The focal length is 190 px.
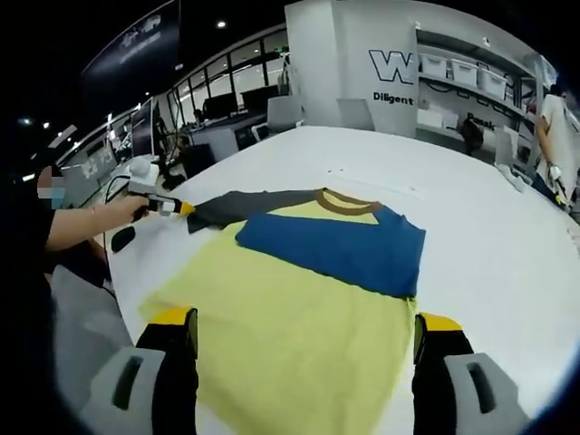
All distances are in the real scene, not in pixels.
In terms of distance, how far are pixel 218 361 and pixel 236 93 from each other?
4.606m

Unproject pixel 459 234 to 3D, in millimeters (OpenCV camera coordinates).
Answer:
(308, 14, 277)

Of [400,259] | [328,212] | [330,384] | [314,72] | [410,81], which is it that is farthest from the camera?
[314,72]

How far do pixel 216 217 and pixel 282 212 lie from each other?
14.7cm

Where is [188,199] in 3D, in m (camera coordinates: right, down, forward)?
(-0.326, -0.080, 0.489)

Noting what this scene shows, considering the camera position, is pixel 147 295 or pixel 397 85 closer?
pixel 147 295

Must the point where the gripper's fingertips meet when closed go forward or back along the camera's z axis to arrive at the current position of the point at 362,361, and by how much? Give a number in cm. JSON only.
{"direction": "forward", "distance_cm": 3.3}

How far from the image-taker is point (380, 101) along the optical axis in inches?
76.62

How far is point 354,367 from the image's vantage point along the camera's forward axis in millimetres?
156

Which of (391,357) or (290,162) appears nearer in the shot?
(391,357)

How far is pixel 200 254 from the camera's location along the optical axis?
31.0cm

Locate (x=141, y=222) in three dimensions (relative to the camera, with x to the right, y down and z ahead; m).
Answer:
(-0.484, -0.015, 0.437)

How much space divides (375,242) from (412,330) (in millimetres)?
150

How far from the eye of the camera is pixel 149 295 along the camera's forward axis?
0.787 ft

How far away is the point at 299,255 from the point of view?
11.27 inches

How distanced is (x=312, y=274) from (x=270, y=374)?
0.478ft

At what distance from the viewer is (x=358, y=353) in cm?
16.8

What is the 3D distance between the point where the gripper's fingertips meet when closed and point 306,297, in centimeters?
11.0

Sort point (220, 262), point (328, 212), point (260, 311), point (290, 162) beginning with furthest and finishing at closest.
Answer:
1. point (290, 162)
2. point (328, 212)
3. point (220, 262)
4. point (260, 311)

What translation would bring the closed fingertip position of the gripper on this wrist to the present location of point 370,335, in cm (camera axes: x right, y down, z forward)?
(6.8, 6.8, 5.4)

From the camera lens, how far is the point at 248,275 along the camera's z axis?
26.8cm

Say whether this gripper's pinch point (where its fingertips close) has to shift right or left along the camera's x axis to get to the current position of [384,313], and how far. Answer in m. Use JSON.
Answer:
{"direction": "right", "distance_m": 0.091}

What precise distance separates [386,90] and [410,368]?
2714 mm

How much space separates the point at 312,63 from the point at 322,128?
5.724ft

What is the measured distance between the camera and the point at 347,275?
248 millimetres

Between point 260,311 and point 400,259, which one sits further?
point 400,259

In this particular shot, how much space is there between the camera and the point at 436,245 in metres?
0.268
